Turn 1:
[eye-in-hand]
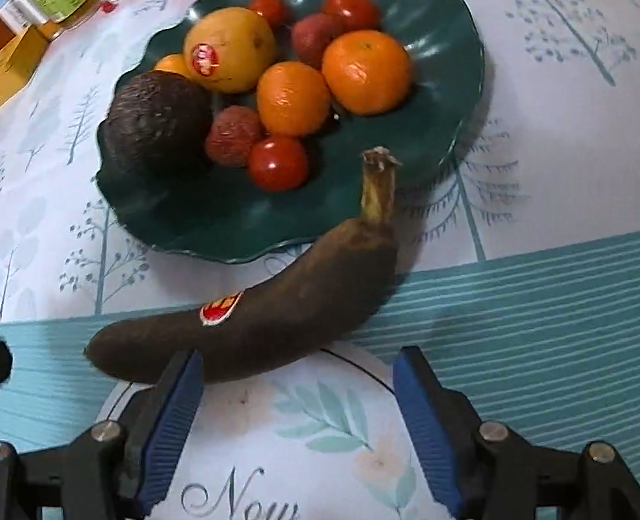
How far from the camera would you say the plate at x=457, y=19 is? about 0.177 m
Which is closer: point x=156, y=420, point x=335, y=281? point x=156, y=420
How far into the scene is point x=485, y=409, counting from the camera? about 0.137 m
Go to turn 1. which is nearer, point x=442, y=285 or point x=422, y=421 point x=422, y=421
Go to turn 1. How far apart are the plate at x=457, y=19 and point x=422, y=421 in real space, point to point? about 0.198 m
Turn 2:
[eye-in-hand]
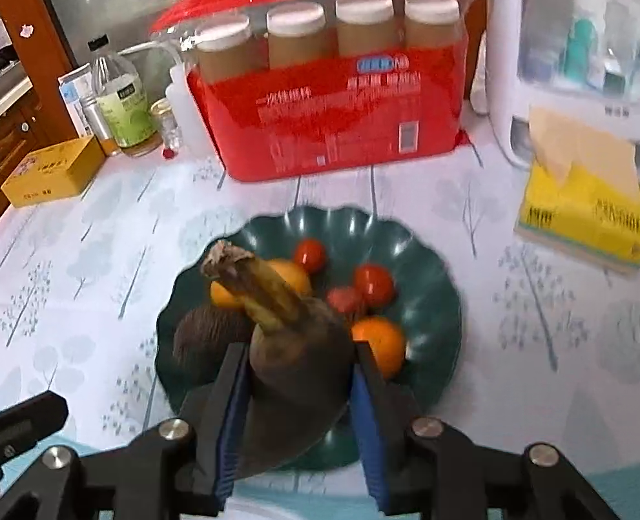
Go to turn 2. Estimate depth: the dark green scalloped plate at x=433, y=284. about 0.304 m
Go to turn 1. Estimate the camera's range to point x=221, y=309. about 0.150 m
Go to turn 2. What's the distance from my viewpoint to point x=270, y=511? about 0.226 m
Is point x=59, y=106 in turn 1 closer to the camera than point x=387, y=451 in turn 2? no
